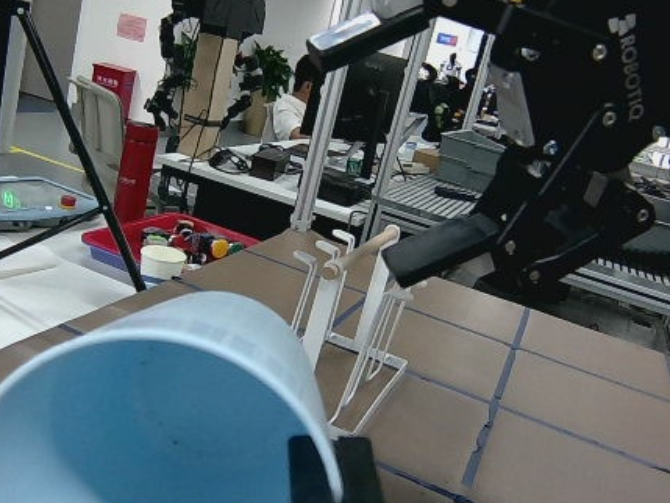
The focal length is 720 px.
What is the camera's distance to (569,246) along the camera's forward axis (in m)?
0.285

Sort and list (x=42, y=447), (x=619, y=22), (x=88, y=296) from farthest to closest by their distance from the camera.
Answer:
(x=88, y=296) → (x=619, y=22) → (x=42, y=447)

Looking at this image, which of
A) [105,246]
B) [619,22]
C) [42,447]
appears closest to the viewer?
[42,447]

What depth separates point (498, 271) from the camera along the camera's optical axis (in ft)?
0.938

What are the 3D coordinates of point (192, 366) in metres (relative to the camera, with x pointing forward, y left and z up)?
(0.208, 0.041, -0.033)

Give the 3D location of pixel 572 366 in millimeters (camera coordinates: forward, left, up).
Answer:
(1126, -356, -172)

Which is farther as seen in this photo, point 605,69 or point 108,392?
point 605,69

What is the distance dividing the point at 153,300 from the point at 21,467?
0.816 meters

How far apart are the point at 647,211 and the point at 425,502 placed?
1.569ft

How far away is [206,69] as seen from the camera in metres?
2.148

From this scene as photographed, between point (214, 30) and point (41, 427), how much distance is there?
2.080m

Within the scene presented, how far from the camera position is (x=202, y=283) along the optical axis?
1.065 m

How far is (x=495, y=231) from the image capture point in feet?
0.932

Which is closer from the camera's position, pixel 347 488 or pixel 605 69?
pixel 347 488

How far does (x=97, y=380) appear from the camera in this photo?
0.613ft

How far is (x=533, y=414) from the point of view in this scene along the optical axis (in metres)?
0.933

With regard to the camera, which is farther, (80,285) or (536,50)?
(80,285)

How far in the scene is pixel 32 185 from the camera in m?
1.474

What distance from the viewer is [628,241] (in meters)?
0.284

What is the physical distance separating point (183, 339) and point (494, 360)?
0.980 m

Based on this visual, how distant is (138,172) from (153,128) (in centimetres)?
9.1

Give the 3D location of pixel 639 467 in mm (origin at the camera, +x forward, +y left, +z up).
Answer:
(867, -348, -247)

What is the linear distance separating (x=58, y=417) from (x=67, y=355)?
1.9cm
